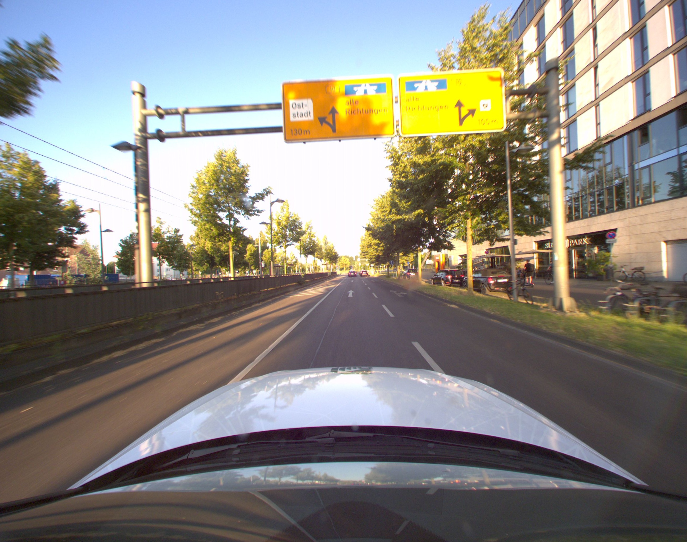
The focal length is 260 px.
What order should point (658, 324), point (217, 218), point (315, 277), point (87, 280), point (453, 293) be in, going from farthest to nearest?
1. point (87, 280)
2. point (315, 277)
3. point (453, 293)
4. point (217, 218)
5. point (658, 324)

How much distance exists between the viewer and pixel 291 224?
71.1 feet

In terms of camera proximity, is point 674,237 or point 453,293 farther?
point 674,237

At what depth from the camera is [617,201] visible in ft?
69.3

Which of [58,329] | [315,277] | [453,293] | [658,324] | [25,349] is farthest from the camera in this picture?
[315,277]

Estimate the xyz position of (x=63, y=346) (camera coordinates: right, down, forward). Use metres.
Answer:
(-5.18, 1.39, 4.68)

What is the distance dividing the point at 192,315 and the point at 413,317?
23.9ft

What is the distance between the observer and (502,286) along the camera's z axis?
46.0ft

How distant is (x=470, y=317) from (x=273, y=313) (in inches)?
280

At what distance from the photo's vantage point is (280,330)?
6925mm

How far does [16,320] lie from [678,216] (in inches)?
1057

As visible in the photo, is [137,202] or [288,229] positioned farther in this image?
[288,229]

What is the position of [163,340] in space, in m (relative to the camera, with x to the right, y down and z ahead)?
(-4.42, 1.68, 6.16)

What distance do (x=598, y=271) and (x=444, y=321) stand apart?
17.9 metres

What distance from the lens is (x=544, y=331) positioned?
589cm

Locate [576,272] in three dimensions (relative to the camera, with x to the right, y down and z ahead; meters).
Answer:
(19.63, 0.31, 22.08)

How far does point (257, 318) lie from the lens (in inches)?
347

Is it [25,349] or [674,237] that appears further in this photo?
[674,237]

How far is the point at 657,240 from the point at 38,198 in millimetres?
35384

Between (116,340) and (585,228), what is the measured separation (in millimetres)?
28886

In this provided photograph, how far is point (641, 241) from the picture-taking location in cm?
1669

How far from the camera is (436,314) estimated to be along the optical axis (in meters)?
9.12

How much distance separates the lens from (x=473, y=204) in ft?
40.1
